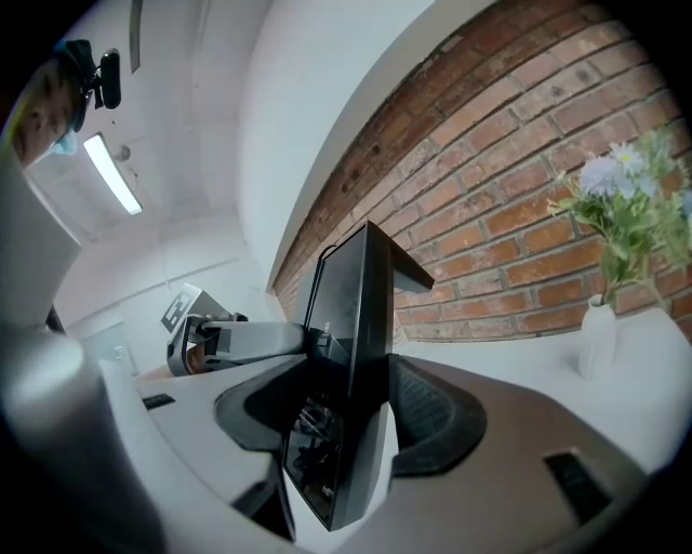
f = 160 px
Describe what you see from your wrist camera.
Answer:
My gripper's two dark-padded jaws are around a black, box-like object with glossy panels, with a brick wall and a white vase of flowers to the right, another gripper-like device to the left, and part of a person's face at the upper left near a ceiling light.
Which of pixel <411, 250> and pixel <275, 308> is at the front, depth-wise? Format: JSON
Answer:
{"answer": "pixel <411, 250>"}
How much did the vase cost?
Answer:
I can't tell the vase's price from a photo.
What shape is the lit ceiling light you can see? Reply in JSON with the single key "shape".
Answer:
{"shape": "long rectangle"}
Any idea how far pixel <465, 189> is from the point at <357, 325>? [meters] Format: JSON
Answer:
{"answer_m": 0.40}
What is the Euclidean distance between pixel <225, 241> and pixel <411, 250>? [meters] Format: JSON
Answer:
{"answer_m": 3.08}
